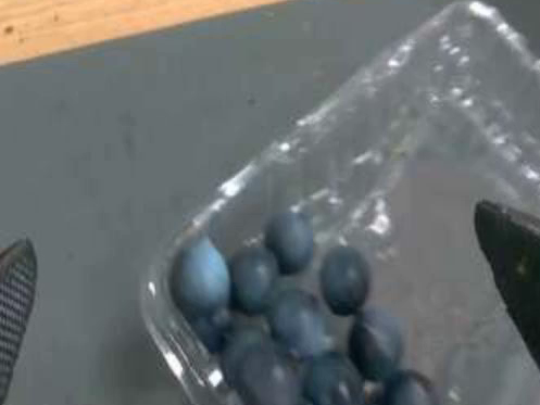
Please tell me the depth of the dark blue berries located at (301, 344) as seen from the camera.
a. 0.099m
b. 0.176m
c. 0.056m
b

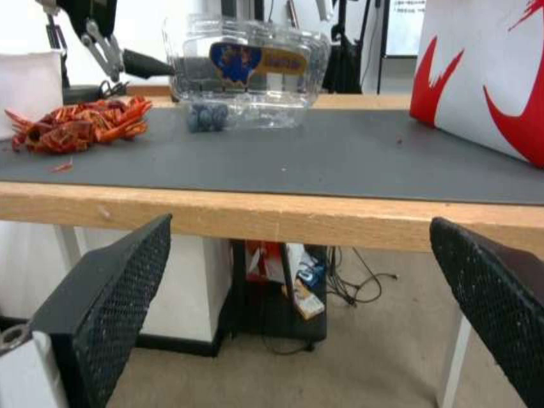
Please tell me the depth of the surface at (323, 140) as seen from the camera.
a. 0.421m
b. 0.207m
a

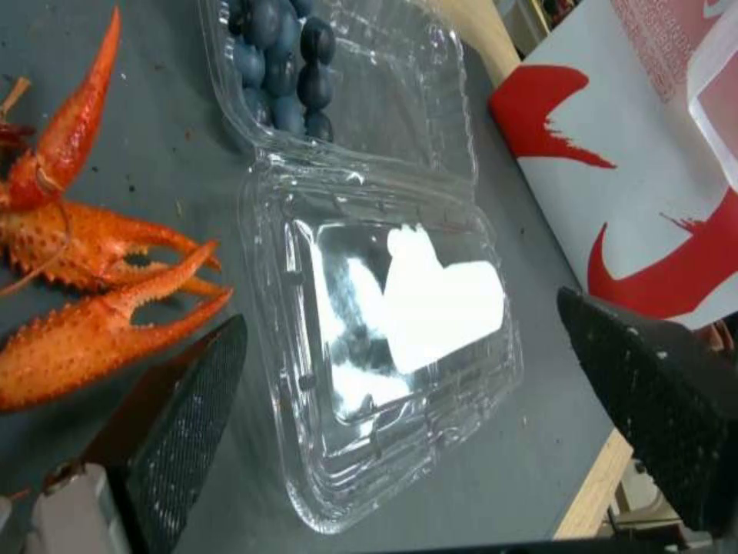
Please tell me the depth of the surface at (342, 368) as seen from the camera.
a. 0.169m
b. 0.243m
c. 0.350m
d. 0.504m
a

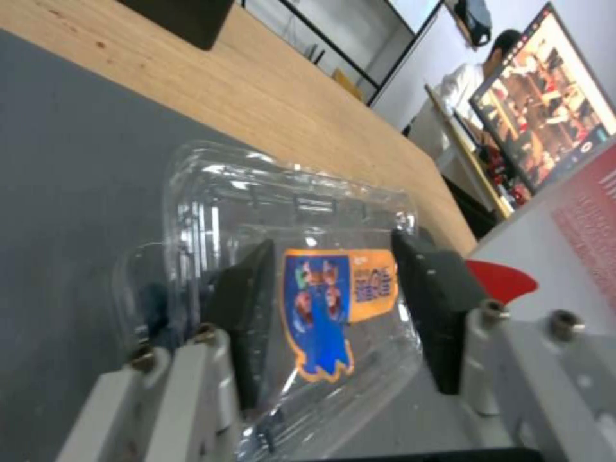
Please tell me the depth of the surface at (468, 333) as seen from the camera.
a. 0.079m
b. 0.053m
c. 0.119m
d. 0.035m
a

